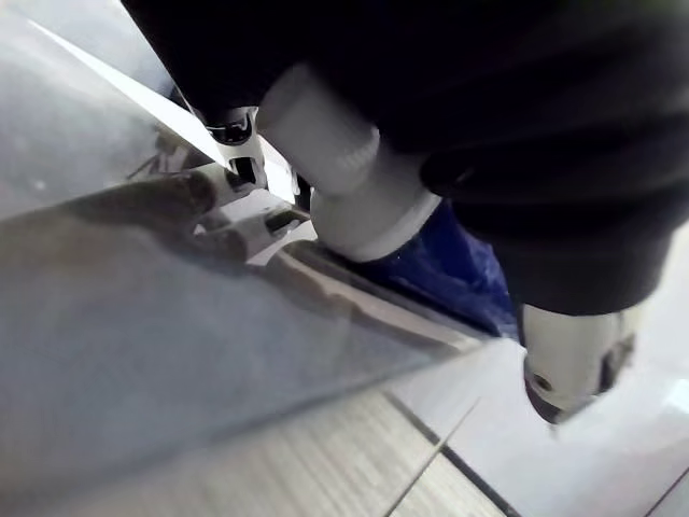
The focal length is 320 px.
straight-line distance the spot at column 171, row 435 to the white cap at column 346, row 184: 9 cm.
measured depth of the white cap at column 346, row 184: 9 cm.
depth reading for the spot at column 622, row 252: 7 cm.
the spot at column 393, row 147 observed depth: 8 cm.
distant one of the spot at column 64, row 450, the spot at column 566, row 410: The spot at column 566, row 410.
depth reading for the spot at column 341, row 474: 11 cm.
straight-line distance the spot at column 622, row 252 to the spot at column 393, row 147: 5 cm.
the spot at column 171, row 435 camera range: 9 cm.
